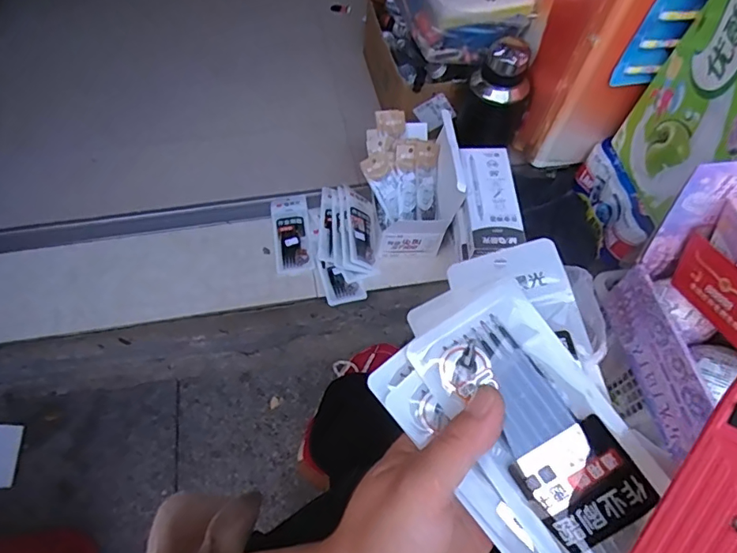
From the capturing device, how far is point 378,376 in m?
0.25

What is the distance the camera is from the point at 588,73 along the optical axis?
27.31 inches

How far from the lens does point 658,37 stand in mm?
659

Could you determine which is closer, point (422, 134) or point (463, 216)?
point (463, 216)

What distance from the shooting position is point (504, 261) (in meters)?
0.30

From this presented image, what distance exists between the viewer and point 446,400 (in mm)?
238

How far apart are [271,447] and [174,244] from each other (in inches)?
14.97

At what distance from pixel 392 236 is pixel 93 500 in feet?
2.05

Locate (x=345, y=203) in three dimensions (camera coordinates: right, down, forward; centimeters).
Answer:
(-4.0, -12.4, 80.3)

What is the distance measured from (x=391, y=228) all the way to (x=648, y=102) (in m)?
0.40

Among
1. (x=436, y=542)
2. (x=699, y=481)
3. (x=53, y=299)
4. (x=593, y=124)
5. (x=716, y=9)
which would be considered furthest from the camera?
(x=593, y=124)

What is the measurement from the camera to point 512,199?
67.7 centimetres

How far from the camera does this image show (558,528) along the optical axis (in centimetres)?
21.7

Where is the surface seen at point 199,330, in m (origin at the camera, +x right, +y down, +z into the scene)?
(-0.279, 0.089, 0.755)

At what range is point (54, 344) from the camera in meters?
0.70

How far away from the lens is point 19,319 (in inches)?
26.80

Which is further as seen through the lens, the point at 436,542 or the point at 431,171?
the point at 431,171

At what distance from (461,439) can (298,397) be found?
635 millimetres

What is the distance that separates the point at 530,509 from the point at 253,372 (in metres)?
0.67

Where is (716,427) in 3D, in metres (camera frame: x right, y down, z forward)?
(0.120, 0.053, 0.178)

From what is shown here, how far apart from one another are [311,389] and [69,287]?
43.1cm

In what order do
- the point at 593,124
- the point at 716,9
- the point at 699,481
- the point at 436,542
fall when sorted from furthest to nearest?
the point at 593,124, the point at 716,9, the point at 436,542, the point at 699,481

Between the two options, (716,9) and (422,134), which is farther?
(422,134)
